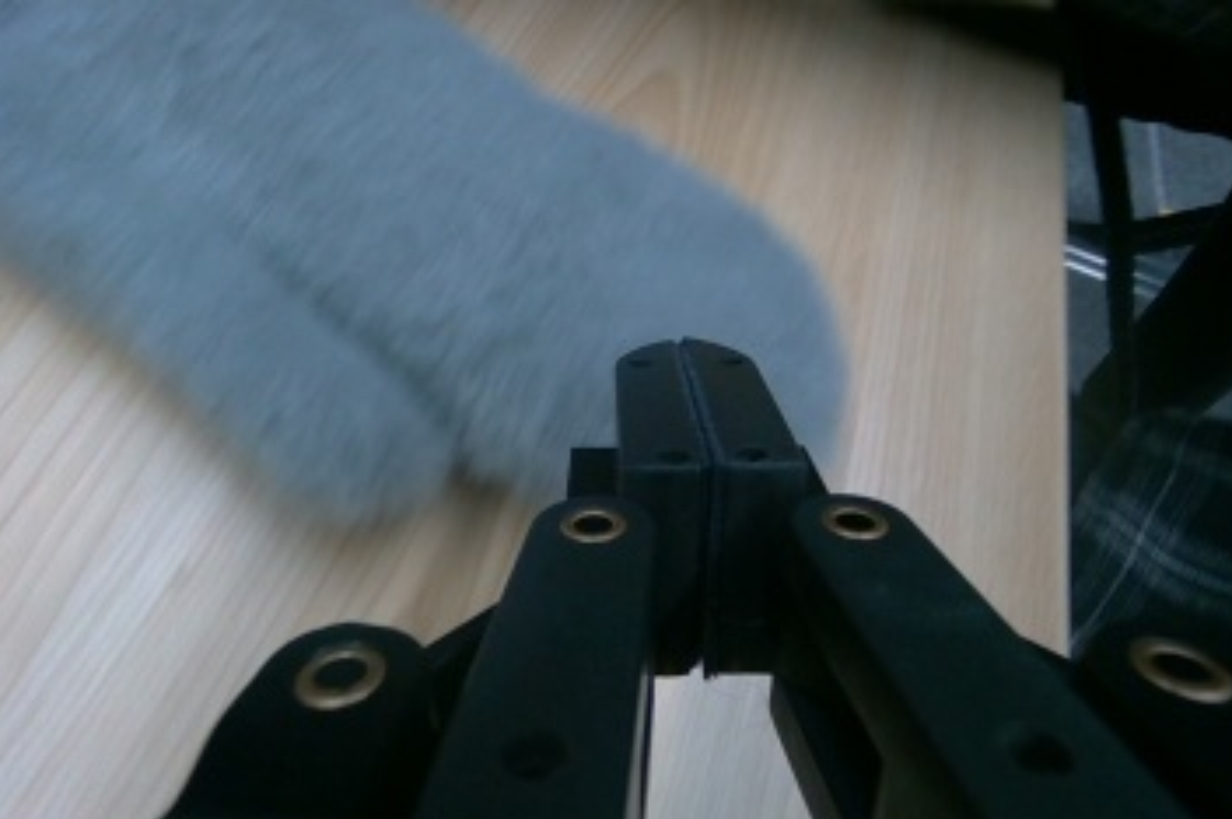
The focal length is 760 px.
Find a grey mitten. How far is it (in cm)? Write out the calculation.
Position in the image: (365, 239)
Endpoints: (12, 259), (799, 259)
Apparent size = 799 - 12 = 787 px
Real size ≈ 16.6 cm
Depth = focal length * real size / apparent size = 760 * 16.6 / 787 = 16.0 cm
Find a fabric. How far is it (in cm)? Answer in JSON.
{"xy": [1223, 509], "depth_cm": 24.8}
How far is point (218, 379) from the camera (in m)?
0.14
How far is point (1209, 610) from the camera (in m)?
0.23
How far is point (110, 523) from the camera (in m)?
0.13
